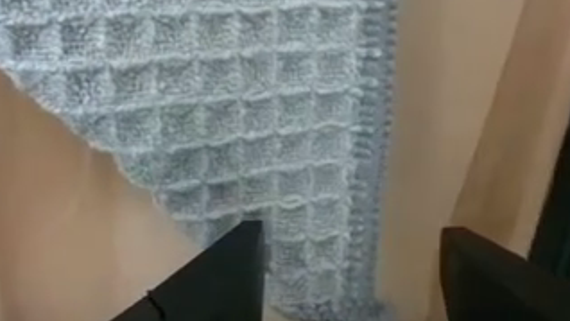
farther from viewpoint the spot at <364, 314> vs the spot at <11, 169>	The spot at <364, 314>
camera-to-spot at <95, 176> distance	107 millimeters
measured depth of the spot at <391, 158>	120 millimeters
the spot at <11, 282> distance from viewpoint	112 millimeters
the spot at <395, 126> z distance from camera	117 millimeters
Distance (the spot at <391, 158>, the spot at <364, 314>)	36 millimeters
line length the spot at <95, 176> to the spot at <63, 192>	6 millimeters
